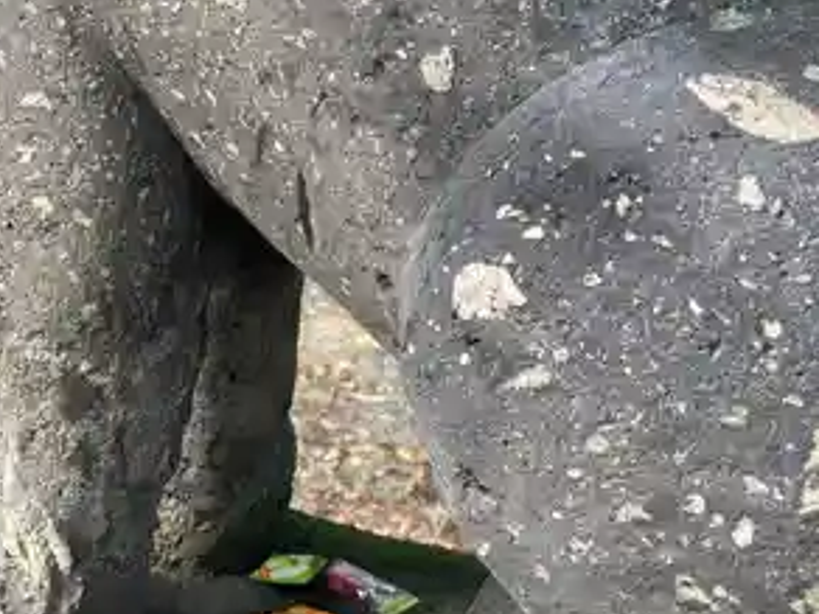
As seen in the photo, which lies farther from the camera: the green candy wrapper at (368, 590) or the statue's front leg at (43, 354)?
=> The green candy wrapper.
How far is the point at (382, 51) from me, looking through this camera?
=> 0.899 m.
Where along the depth axis is the point at (444, 130), counting from the camera?
=> 0.898 m.
How much distance lies between the statue's front leg at (43, 354) and the green candy wrapper at (368, 590), point to point?
=> 0.290 m.
If I'm looking through this camera, how far away is the point at (581, 138)?
=> 0.858 m.
If you stretched a string from the point at (51, 88) straight to the point at (444, 130), how long would it be?
=> 0.179 m.
How far is the point at (51, 88) from me, looking through this camera?
=> 0.982 m.
Distance, the point at (581, 138) to the point at (382, 51)?
=> 0.088 m.
